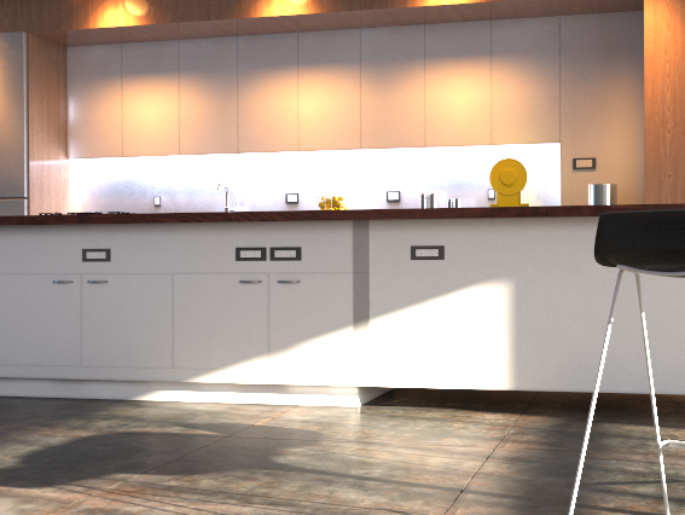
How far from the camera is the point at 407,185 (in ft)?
26.5

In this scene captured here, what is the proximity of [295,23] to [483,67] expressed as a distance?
1.40 meters

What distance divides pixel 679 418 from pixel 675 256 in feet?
8.98

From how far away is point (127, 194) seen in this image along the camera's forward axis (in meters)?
8.71

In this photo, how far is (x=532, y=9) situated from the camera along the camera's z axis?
7.34 meters

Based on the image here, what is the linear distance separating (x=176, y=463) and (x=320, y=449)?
57 cm

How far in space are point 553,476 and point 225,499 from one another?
3.59 ft

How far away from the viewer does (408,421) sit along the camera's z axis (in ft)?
15.7

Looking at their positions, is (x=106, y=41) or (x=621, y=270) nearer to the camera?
(x=621, y=270)

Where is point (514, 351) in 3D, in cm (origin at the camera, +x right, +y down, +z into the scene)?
(80, 44, 499)

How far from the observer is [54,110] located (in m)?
8.43

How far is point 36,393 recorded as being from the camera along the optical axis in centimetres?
573

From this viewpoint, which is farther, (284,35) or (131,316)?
(284,35)

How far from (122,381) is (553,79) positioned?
3799 mm

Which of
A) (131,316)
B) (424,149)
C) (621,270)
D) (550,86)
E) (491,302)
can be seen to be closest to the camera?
(621,270)

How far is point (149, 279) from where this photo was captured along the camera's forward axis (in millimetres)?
5493

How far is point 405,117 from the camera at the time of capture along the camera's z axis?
785 centimetres

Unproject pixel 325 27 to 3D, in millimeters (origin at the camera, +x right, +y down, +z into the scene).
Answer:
(-125, -1696, 7897)

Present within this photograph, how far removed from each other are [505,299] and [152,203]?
14.3ft

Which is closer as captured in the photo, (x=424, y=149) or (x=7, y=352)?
(x=7, y=352)

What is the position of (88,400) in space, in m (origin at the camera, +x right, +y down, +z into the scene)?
(-1.31, 0.74, 5.57)

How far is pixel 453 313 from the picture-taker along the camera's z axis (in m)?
5.06

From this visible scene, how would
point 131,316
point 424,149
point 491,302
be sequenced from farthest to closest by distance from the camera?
point 424,149, point 131,316, point 491,302
